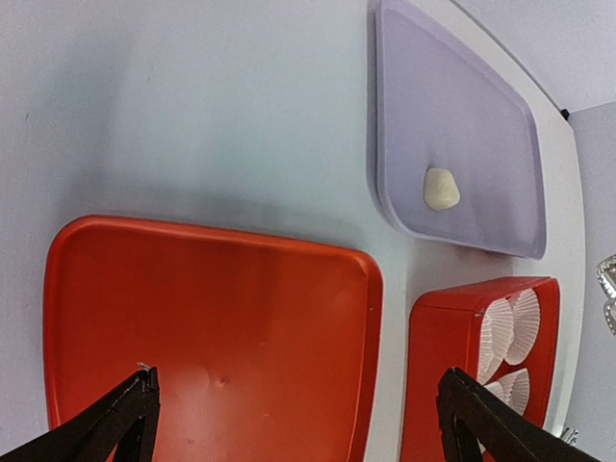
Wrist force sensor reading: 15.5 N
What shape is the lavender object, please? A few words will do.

Rectangular with rounded corners.

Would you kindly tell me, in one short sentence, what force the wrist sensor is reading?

The wrist force sensor is reading 15.5 N.

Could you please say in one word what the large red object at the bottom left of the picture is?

Tray.

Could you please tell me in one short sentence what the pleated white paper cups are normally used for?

They are normally used for holding cupcakes, muffins or sweets.

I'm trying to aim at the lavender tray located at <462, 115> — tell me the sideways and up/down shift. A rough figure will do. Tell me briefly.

The offset is 6 in right and 3 in up.

